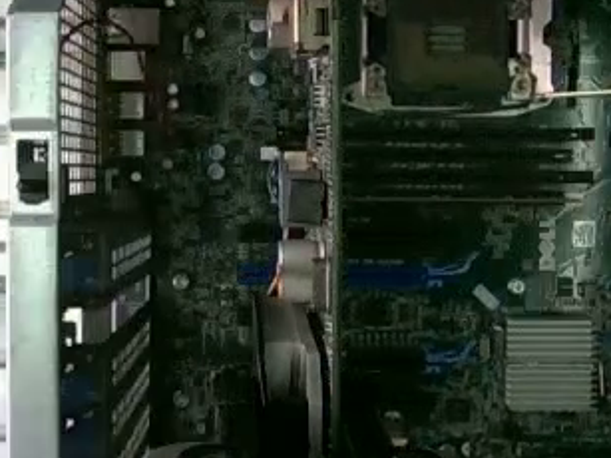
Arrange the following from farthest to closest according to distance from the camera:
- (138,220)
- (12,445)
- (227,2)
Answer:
1. (227,2)
2. (138,220)
3. (12,445)

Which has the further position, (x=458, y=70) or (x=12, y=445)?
(x=458, y=70)

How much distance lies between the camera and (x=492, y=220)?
391 millimetres

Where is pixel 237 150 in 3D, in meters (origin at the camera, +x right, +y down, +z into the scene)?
(-0.034, -0.039, 0.385)

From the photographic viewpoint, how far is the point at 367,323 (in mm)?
393

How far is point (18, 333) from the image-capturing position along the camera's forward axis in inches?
9.44

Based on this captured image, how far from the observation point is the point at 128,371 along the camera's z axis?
0.33 m

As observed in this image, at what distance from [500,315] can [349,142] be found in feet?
0.37

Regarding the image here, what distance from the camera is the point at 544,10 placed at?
372 mm

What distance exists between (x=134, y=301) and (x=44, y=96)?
5.04 inches

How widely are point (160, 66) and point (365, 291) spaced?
0.493 ft

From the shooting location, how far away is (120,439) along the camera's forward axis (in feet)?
1.03

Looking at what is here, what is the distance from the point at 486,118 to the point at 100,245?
0.664 feet

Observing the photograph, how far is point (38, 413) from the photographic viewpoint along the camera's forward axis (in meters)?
0.24

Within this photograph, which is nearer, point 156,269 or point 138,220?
point 138,220

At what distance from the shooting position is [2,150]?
1.318ft

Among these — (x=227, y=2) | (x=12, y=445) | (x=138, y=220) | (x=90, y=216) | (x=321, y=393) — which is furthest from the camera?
(x=227, y=2)

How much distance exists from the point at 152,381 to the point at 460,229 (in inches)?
6.68

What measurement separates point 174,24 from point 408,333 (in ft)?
0.63

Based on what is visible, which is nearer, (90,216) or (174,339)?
(90,216)

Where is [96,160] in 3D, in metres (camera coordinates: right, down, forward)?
(-0.094, -0.031, 0.347)

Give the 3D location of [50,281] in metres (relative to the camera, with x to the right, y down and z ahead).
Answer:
(-0.079, 0.016, 0.239)

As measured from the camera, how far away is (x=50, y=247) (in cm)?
23.8
